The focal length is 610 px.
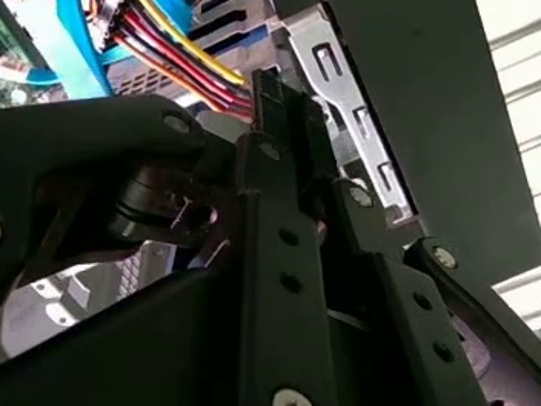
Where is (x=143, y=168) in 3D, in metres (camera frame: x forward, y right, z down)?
(0.105, -0.022, -0.006)

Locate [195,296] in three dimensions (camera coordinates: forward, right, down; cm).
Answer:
(8.5, -1.0, 1.3)

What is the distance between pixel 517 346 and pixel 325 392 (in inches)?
1.93

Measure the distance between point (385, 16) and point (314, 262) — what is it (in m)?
0.094

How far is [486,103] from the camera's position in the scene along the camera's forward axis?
0.180 m

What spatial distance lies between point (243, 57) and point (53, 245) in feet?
0.419

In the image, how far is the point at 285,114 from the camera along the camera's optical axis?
0.464 ft

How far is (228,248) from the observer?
0.309 feet

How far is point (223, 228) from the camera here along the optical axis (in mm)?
100

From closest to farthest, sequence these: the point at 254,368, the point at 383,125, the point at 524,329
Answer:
the point at 254,368 → the point at 524,329 → the point at 383,125

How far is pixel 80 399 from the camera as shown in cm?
6.4

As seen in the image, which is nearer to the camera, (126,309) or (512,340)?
(126,309)

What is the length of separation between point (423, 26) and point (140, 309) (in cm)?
12.0

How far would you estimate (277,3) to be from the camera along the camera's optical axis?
6.36 inches

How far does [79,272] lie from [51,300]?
1.9 cm

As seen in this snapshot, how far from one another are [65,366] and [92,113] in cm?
4.9

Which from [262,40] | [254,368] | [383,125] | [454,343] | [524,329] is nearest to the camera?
[254,368]

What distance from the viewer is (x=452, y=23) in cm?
16.4

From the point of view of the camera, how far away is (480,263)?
0.217m

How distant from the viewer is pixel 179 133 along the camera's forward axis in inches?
4.37

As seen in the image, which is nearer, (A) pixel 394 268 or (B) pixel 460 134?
(A) pixel 394 268

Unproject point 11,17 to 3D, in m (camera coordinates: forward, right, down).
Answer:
(0.315, -0.140, -0.100)
